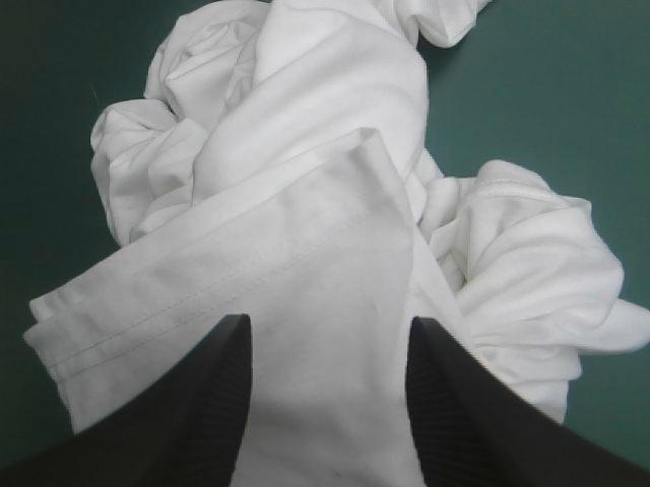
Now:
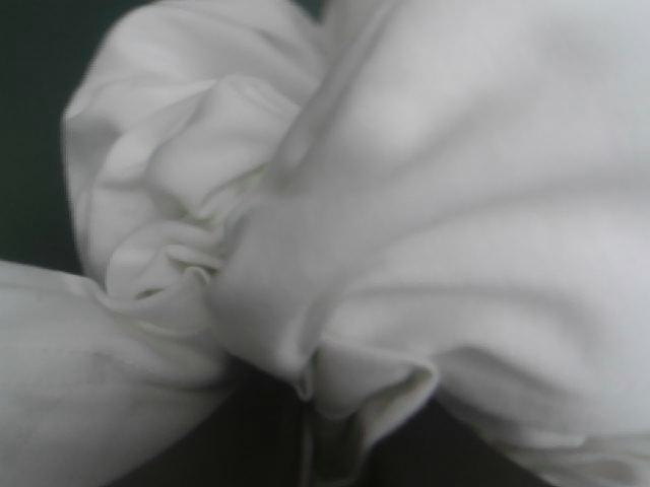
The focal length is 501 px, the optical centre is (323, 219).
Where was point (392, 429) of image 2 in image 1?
on the gripper
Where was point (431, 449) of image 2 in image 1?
on the gripper
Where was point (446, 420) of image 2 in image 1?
on the gripper
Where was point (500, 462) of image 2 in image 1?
on the gripper
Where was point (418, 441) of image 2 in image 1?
on the gripper
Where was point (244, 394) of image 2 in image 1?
on the gripper
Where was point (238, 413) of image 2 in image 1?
on the gripper
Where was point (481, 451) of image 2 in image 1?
on the gripper
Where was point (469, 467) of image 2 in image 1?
on the gripper
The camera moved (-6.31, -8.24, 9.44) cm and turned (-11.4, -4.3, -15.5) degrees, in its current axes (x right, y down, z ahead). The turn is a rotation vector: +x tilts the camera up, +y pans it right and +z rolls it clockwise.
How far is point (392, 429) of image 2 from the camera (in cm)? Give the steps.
Same point in image 1: it moves with the camera, so can't triangulate
Depth by eye ~ 7.3 cm
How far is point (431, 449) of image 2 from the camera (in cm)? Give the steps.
Same point in image 1: it moves with the camera, so can't triangulate
Depth by eye ~ 6.8 cm
